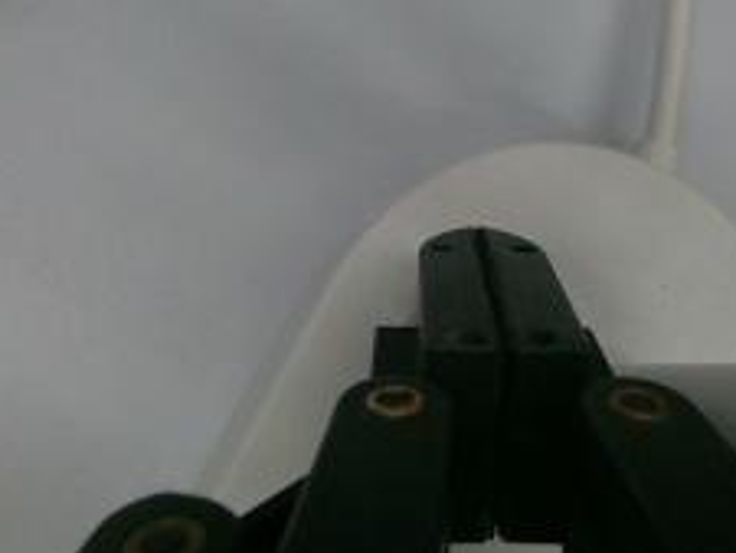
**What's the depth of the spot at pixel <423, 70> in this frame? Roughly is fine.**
Approximately 16 cm.

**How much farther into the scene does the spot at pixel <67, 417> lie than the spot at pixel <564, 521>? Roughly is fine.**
Approximately 6 cm.

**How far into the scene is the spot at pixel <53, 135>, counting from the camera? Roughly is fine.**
Approximately 14 cm.

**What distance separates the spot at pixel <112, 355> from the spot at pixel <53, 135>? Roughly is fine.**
Approximately 4 cm.

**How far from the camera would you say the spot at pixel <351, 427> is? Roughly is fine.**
Approximately 7 cm.

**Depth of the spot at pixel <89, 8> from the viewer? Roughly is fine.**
Approximately 14 cm.

